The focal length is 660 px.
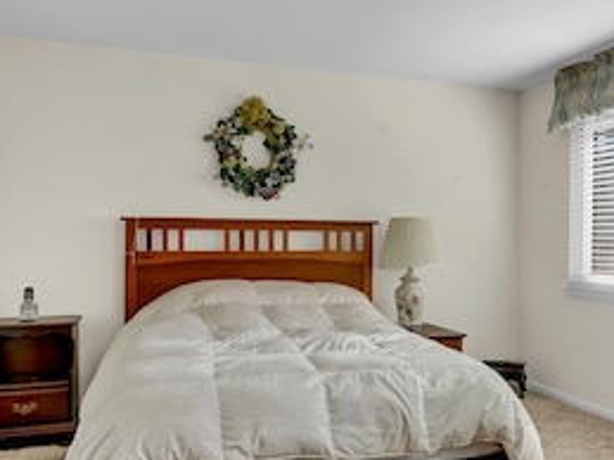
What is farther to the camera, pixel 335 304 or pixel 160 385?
pixel 335 304

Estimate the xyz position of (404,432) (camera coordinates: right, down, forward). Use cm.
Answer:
(38, 76, 247)

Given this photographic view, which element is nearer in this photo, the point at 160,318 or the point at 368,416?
the point at 368,416

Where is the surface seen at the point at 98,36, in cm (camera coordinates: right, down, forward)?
(-121, -115, 410)

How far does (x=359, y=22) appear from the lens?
360cm

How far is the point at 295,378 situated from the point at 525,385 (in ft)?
9.35

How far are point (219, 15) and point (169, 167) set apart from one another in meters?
1.17

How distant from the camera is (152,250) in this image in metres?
4.35

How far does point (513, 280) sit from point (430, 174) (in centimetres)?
110

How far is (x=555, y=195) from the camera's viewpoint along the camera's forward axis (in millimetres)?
4629

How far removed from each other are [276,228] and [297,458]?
226 cm

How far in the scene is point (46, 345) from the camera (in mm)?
4097

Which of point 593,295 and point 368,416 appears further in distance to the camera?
point 593,295

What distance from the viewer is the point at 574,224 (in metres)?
4.41

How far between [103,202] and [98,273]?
44 cm

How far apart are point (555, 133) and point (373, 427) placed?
302cm

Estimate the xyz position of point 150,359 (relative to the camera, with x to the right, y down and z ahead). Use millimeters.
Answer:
(-613, 521, 2803)

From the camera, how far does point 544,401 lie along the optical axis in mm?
4476

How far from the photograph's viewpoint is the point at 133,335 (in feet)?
11.0

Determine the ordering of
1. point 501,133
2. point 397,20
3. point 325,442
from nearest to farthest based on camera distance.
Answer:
point 325,442 < point 397,20 < point 501,133

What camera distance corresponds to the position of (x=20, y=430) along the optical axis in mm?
3790

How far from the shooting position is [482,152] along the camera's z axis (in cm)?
500

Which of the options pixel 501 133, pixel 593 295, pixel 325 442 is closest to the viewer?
pixel 325 442
